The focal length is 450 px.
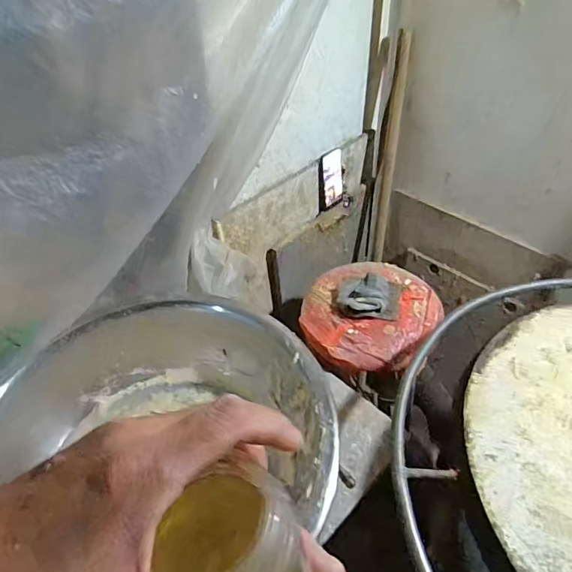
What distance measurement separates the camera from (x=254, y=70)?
82.2 cm

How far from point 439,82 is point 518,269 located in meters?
0.528

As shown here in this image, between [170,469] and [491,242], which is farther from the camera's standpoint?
[491,242]

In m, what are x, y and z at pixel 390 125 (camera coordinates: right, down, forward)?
(0.287, -0.439, 1.219)

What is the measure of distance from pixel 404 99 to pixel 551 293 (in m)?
0.635

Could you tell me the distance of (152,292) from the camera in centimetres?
91.6

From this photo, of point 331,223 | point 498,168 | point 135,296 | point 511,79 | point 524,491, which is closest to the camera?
point 524,491

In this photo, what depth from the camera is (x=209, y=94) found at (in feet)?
2.651

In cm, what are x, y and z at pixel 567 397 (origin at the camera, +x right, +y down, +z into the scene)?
(42.9, 17.0, 67.9)

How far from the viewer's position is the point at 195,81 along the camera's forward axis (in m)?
0.786

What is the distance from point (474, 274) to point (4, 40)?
1190 mm

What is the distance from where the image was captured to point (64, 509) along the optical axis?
153 mm

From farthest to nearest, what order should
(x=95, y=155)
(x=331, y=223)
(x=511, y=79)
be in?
(x=331, y=223) > (x=511, y=79) > (x=95, y=155)

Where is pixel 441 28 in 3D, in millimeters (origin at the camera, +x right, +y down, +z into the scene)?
(367, -608, 1053)

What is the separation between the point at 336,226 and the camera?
1301mm

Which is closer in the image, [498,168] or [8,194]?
[8,194]

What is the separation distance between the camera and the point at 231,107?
828 millimetres

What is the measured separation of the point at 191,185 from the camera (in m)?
0.856

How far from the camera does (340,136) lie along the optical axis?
47.37 inches

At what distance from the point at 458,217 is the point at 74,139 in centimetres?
100.6

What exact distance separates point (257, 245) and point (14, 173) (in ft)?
1.905

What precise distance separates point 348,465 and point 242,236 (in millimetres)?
560

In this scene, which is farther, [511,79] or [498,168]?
[498,168]
